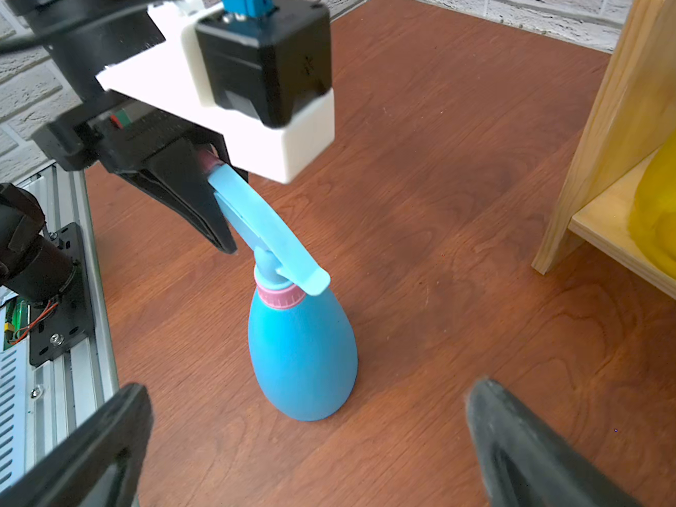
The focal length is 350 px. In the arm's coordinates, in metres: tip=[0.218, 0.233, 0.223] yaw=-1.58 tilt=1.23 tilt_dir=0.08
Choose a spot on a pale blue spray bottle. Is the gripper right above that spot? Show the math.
Pale blue spray bottle: pixel (302, 356)
Spot straight below the gripper: (384, 497)
Offset right in the image ~ -0.040 m
Offset up in the image ~ 0.064 m
Image right, in the arm's axes = (cos(yaw), sin(yaw)) = (cos(-1.58), sin(-1.58)) = (-0.009, -1.000)
Image up, in the arm's axes = (-sin(yaw), cos(yaw)) = (1.000, -0.009)
Move = offset right * image right + offset up * image up = -0.040 * (-0.009, -1.000) + 0.064 * (1.000, -0.009) = (0.064, 0.039) m
Goal = tip + move = (0.218, 0.233) + (0.064, 0.039) = (0.282, 0.272) m
Length of the move = sqrt(0.064**2 + 0.039**2) = 0.075 m
Lined up (within 0.02 m)? 0.075 >= 0.02, so no
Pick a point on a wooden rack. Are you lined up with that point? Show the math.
Wooden rack: pixel (670, 62)
Spot straight below the gripper: (384, 497)
Offset right in the image ~ 0.201 m
Offset up in the image ~ 0.166 m
Image right, in the arm's axes = (cos(yaw), sin(yaw)) = (cos(-1.58), sin(-1.58)) = (-0.009, -1.000)
Image up, in the arm's axes = (-sin(yaw), cos(yaw)) = (1.000, -0.009)
Move = offset right * image right + offset up * image up = 0.201 * (-0.009, -1.000) + 0.166 * (1.000, -0.009) = (0.164, -0.202) m
Goal = tip + move = (0.218, 0.233) + (0.164, -0.202) = (0.382, 0.031) m
Length of the move = sqrt(0.164**2 + (-0.202)**2) = 0.260 m
Lined up (within 0.02 m)? 0.260 >= 0.02, so no
